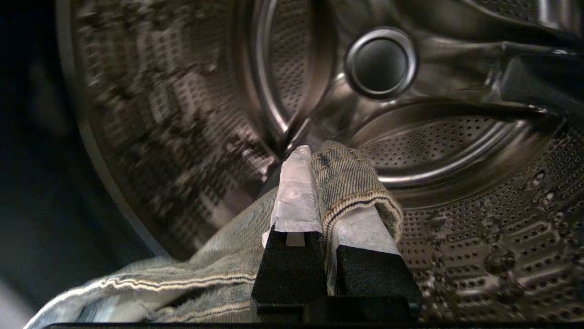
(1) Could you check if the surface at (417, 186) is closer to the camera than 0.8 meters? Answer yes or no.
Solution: Yes.
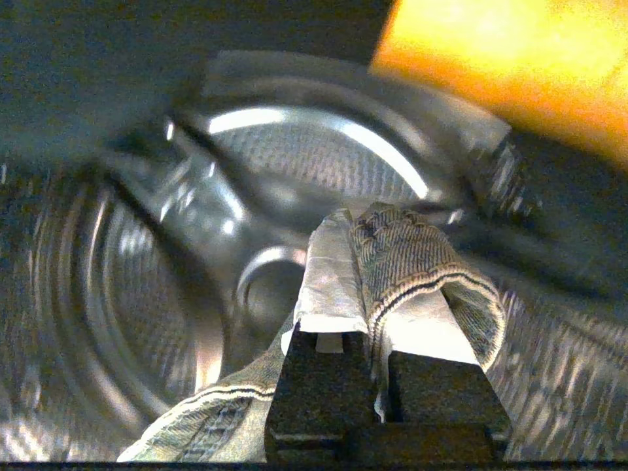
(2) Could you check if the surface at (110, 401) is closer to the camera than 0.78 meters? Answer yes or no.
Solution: Yes.
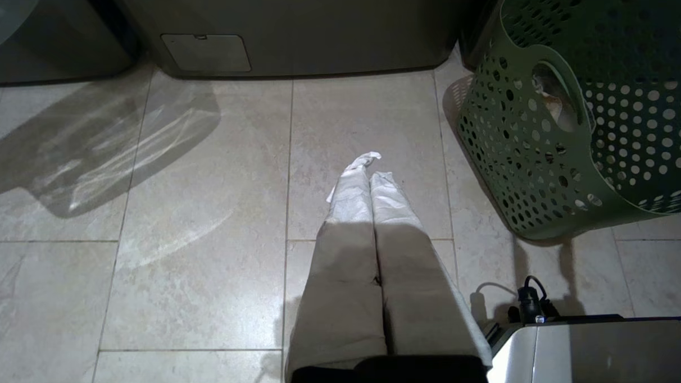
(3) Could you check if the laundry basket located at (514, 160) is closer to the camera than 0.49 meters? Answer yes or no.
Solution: No.
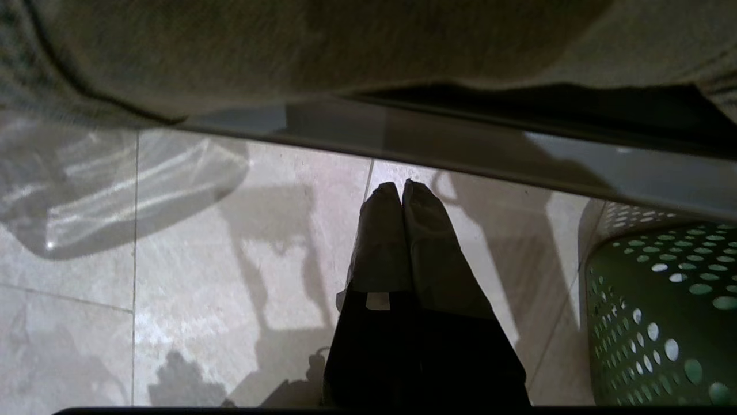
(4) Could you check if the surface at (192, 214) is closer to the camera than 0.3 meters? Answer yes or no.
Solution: No.
